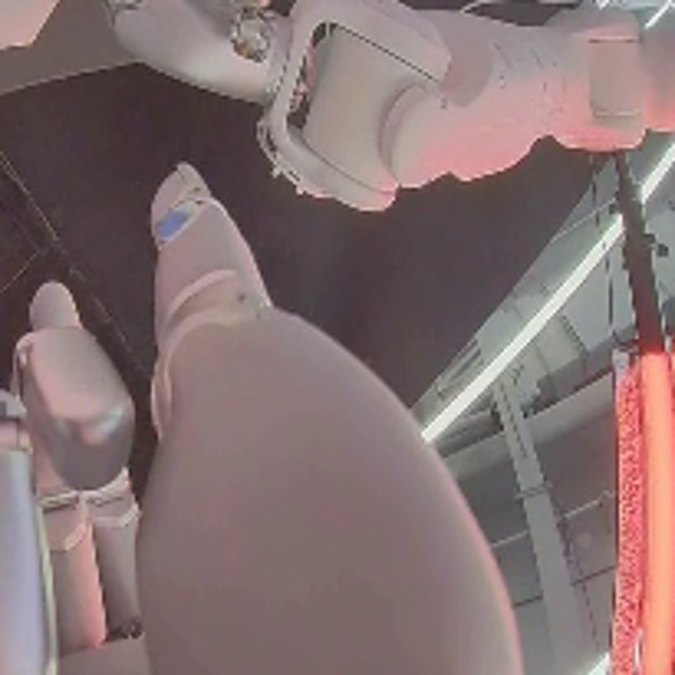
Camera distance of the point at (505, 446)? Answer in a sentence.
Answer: The point at (505, 446) lies at roughly 312.1 cm from the camera.
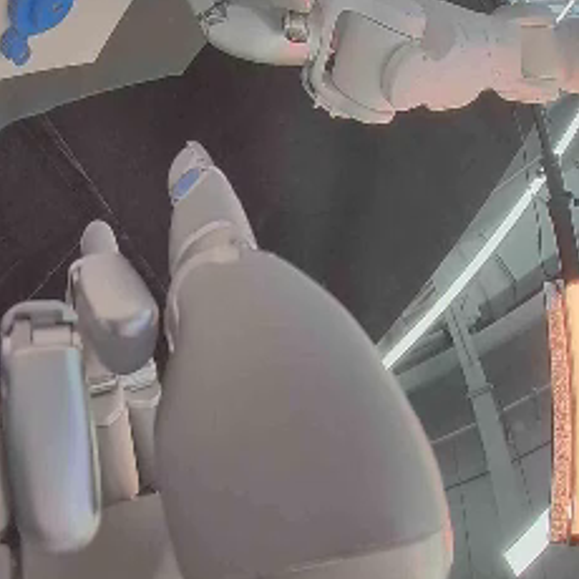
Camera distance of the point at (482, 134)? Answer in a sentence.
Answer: The point at (482, 134) lies at roughly 130.1 cm from the camera.
